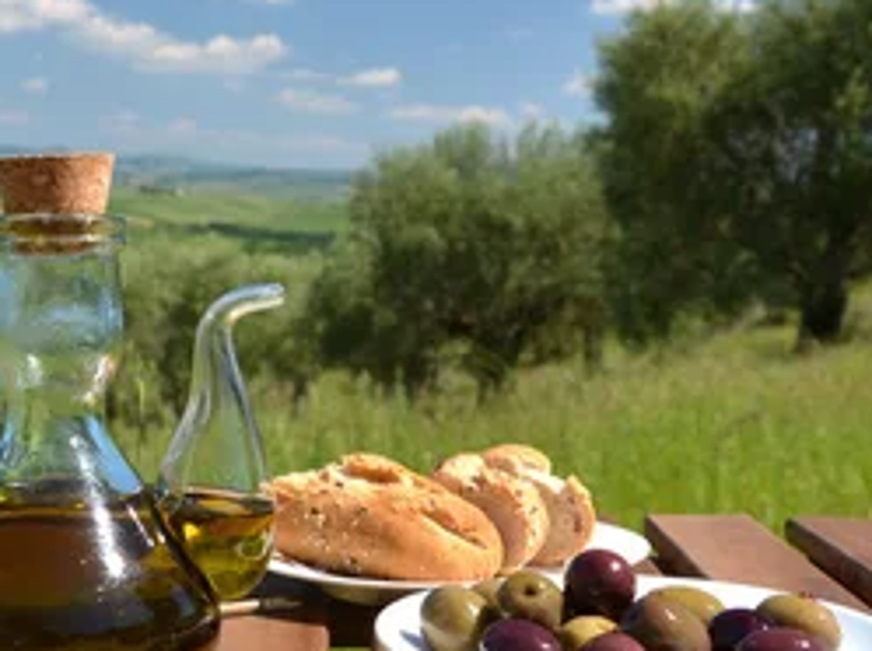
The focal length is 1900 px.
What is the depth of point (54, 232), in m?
0.61
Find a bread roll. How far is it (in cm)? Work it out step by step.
Position in the image: (383, 523)
Endpoints: (278, 502), (502, 551)
Size in the image = √((502 - 278)² + (551 - 502)²) = 229 px
Actual size ≈ 9.4 cm
Depth = focal length × actual size / size in the image = 1900 × 9.4 / 229 = 78.0 cm
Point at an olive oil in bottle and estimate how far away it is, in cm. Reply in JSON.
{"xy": [47, 607], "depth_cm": 59.4}
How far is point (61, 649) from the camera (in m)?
0.59
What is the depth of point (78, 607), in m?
0.60
